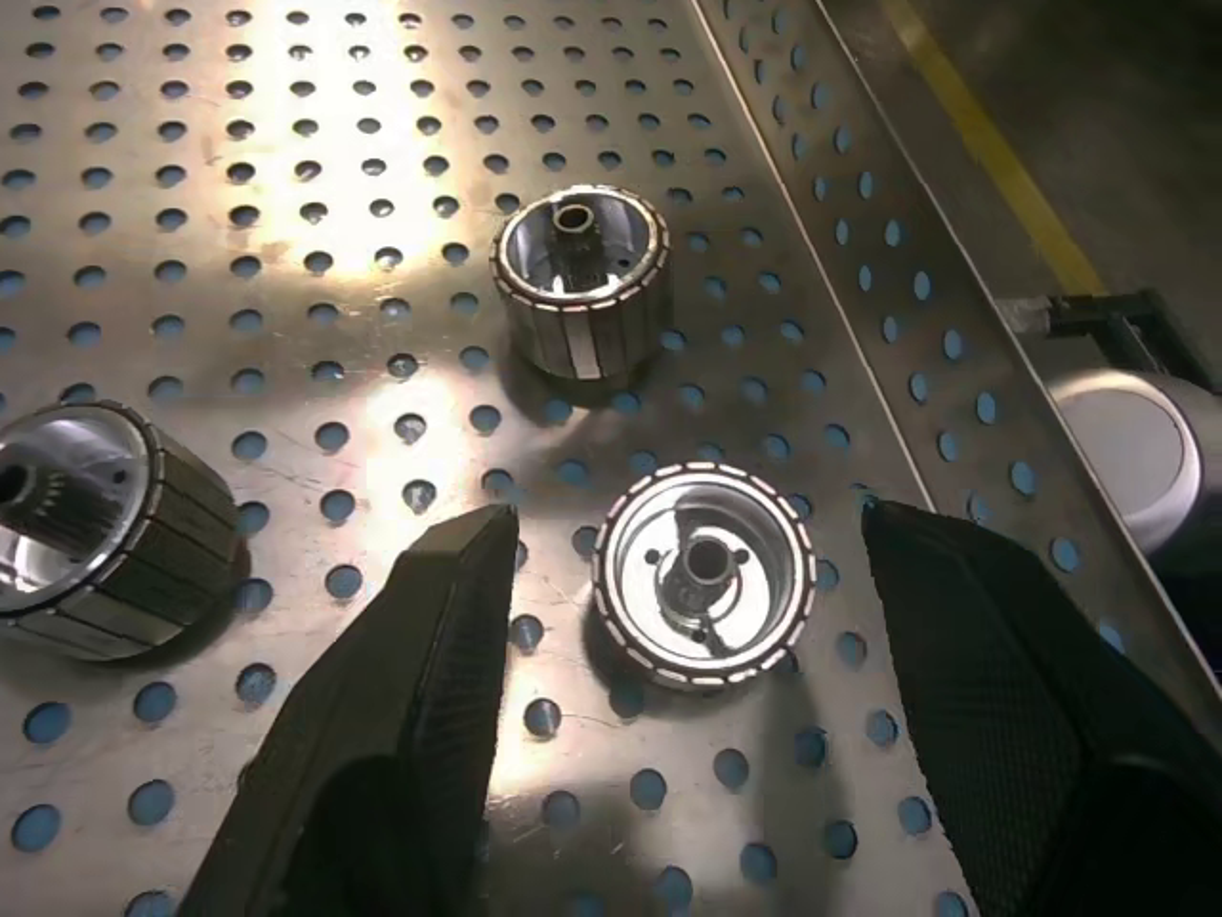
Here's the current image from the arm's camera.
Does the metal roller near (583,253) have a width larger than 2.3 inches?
No
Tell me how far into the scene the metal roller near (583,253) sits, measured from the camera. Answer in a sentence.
The metal roller near (583,253) lies at roughly 0.148 meters from the camera.
